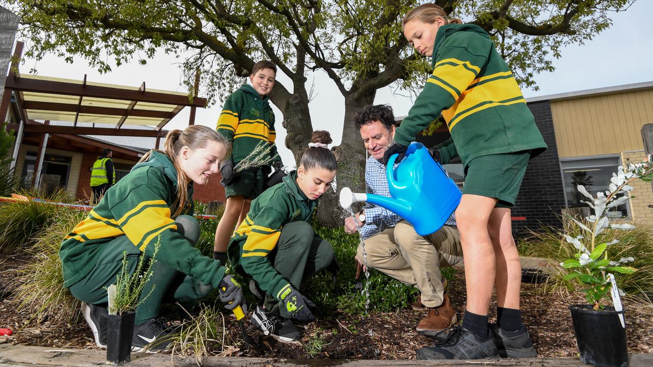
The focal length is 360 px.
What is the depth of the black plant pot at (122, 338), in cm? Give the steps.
Edges: (123, 313), (121, 364)
Real size ≈ 19.5 cm
Apparent size = √((123 − 121)² + (364 − 313)²) = 51 px
Depth = focal length × real size / apparent size = 360 × 19.5 / 51 = 137.6 cm
